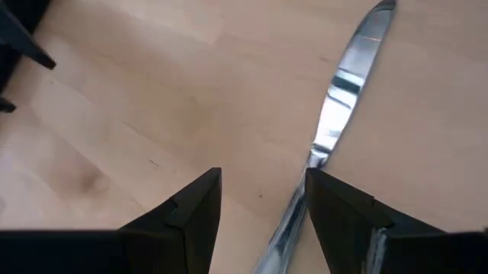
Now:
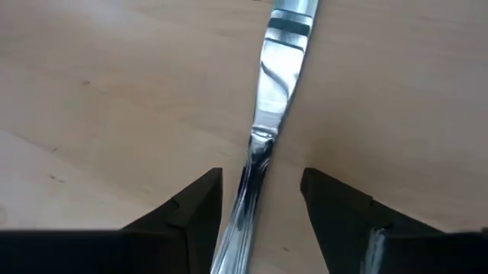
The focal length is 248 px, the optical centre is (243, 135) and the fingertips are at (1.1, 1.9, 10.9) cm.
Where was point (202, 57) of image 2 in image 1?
[282, 92]
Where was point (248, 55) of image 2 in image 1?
[316, 96]
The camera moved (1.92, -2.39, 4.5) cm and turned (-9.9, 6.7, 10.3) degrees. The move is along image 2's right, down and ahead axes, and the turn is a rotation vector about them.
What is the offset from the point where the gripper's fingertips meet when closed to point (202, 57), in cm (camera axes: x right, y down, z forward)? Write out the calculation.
Same point in image 1: (282, 92)
Lens distortion: small
Without the rotation = (282, 92) rotated by (9.9, -6.7, -10.3) degrees = (241, 43)
Parallax in x = 241 − 202 = 39 px
Pixels from centre = 241 − 243 = -2 px
Depth = (focal length × move right − pixels from centre × move ahead) ÷ parallax = (248 × 1.92 − (-2) × 4.5) ÷ 39 = (476.16 − (-9)) ÷ 39 = 485.16 ÷ 39 = 12.4 cm
Right of the camera = (x − centre x) × depth ÷ focal length = (202 − 243) × 12.4 ÷ 248 = -2.1 cm
Down from the camera = (y − centre y) × depth ÷ focal length = (57 − 135) × 12.4 ÷ 248 = -3.9 cm
From the fingertips = (right, down, depth) − fingertips = (-2.1, -3.9, 12.4) − (1.1, 1.9, 10.9) = (-3.2, -5.8, 1.5) cm
Between the fingers? no
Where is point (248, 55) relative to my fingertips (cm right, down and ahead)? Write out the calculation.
Same point in image 1: (316, 96)
Lens distortion: small
Without the rotation = (316, 96) rotated by (9.9, -6.7, -10.3) degrees = (276, 42)
Parallax in x = 276 − 248 = 28 px
Pixels from centre = 276 − 243 = 33 px
Depth = (focal length × move right − pixels from centre × move ahead) ÷ parallax = (248 × 1.92 − 33 × 4.5) ÷ 28 = (476.16 − 148.5) ÷ 28 = 327.66 ÷ 28 = 11.7 cm
Right of the camera = (x − centre x) × depth ÷ focal length = (248 − 243) × 11.7 ÷ 248 = 0.2 cm
Down from the camera = (y − centre y) × depth ÷ focal length = (55 − 135) × 11.7 ÷ 248 = -3.8 cm
From the fingertips = (right, down, depth) − fingertips = (0.2, -3.8, 11.7) − (1.1, 1.9, 10.9) = (-0.9, -5.7, 0.8) cm
Between the fingers? no
